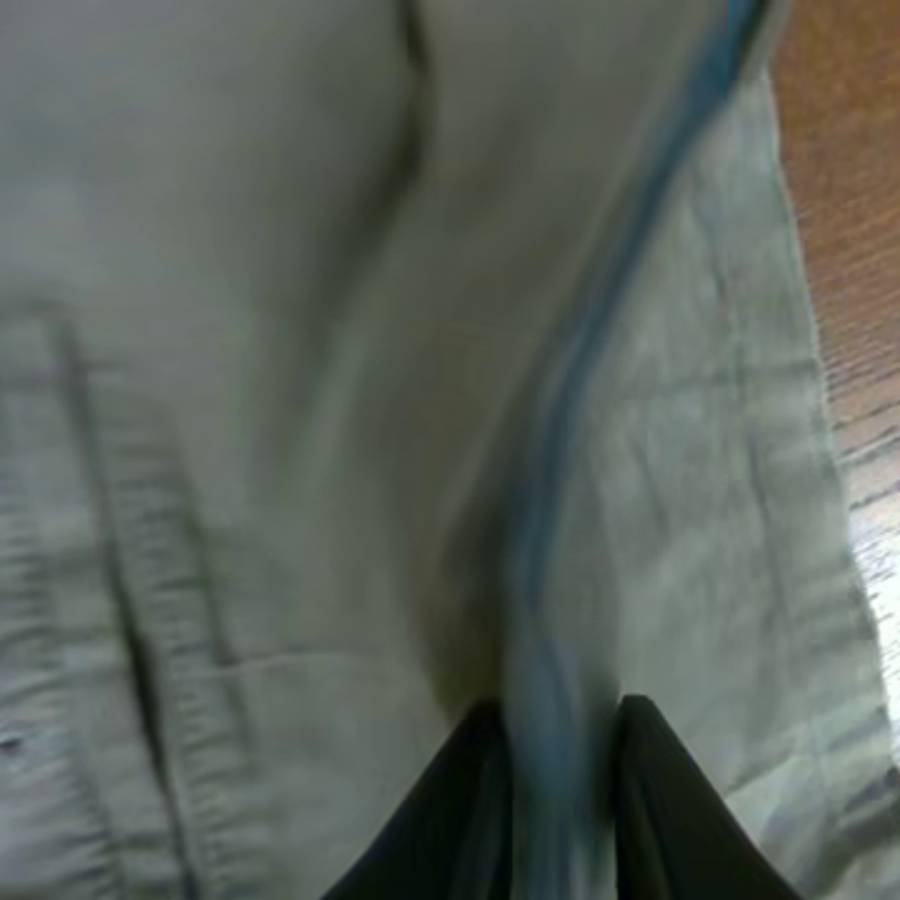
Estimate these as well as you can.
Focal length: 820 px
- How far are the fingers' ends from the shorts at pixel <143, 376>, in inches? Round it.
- 5 inches.
